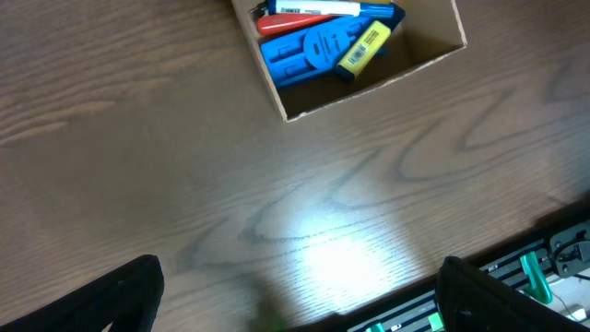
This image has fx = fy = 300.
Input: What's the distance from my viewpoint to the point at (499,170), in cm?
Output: 41.1
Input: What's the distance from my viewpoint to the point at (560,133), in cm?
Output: 41.2
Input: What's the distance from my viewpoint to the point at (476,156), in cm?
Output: 40.6
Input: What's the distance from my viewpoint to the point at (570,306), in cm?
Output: 44.3
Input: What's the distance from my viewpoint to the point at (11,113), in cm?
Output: 34.5
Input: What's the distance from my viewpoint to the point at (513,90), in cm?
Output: 39.8
